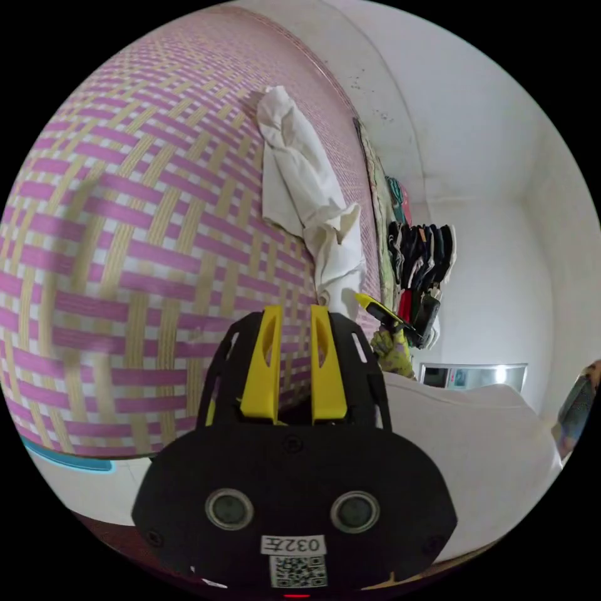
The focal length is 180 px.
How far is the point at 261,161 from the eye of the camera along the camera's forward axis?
192 millimetres

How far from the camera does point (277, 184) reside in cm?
21.5

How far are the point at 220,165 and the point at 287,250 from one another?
0.449 ft

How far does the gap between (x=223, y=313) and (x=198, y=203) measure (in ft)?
0.348

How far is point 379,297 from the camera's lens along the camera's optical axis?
788 mm

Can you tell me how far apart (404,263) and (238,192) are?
1026 millimetres

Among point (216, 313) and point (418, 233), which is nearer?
point (216, 313)

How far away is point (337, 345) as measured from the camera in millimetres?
89

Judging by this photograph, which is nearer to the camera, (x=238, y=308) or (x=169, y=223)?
(x=169, y=223)

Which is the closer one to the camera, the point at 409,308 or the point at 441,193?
the point at 409,308

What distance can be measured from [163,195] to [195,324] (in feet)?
0.375

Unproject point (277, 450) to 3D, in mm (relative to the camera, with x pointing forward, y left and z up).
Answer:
(43, 8, -44)

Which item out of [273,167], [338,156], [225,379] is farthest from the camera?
[338,156]

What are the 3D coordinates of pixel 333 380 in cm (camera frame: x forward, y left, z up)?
(7.3, -1.4, -3.3)

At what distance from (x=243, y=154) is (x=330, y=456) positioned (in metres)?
0.280

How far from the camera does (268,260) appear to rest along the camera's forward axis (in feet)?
0.664

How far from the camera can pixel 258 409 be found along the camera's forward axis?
0.199ft

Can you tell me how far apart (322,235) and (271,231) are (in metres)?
0.088

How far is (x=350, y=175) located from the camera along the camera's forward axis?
61.8 centimetres

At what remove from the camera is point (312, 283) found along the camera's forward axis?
27.7 cm

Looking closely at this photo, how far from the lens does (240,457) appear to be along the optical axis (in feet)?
0.130

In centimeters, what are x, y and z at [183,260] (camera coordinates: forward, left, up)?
(12.2, 9.7, 3.7)

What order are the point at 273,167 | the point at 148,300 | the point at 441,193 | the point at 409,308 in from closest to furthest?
the point at 148,300
the point at 273,167
the point at 409,308
the point at 441,193
